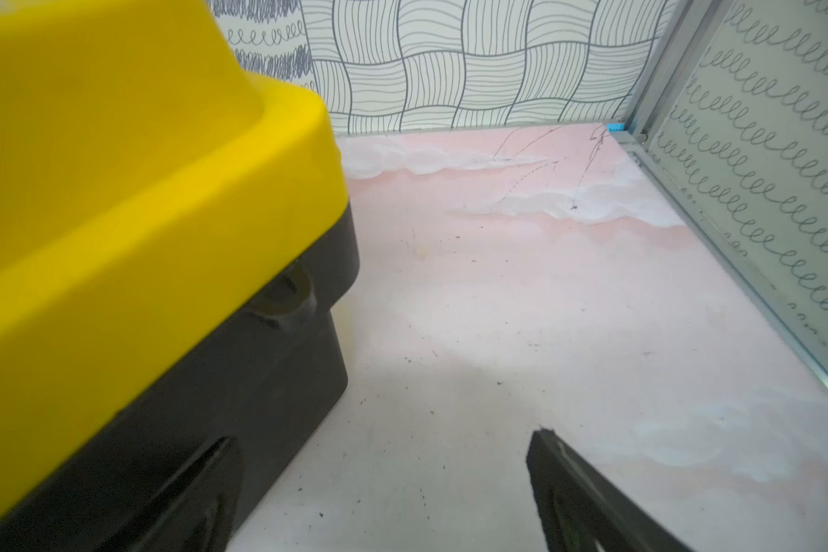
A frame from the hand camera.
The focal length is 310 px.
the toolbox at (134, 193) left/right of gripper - left
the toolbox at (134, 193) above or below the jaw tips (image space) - above
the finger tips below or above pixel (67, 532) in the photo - above
